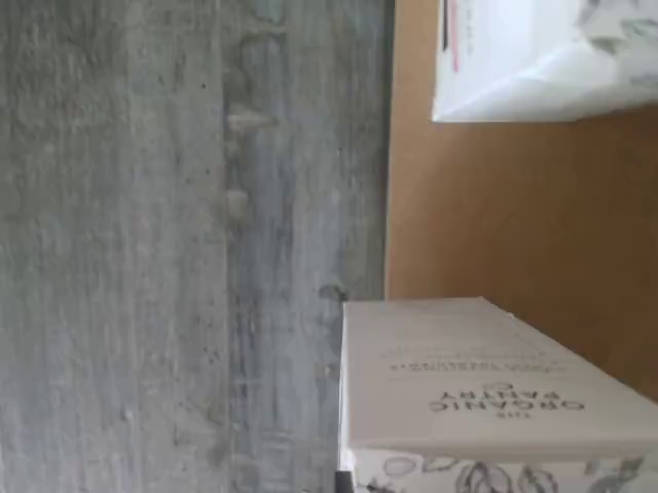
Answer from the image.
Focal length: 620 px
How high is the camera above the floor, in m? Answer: 0.376 metres
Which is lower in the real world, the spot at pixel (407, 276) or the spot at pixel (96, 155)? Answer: the spot at pixel (96, 155)
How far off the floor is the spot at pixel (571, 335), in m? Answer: 0.076 metres
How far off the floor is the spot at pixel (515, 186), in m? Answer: 0.074 metres
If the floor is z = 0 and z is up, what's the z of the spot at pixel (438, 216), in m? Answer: 0.071 metres
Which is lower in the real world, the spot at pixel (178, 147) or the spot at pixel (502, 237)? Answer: the spot at pixel (178, 147)
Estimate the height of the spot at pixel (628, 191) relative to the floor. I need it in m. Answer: 0.078 metres
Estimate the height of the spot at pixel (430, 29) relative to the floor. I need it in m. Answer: 0.073 metres
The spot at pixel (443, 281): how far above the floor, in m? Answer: 0.071 metres
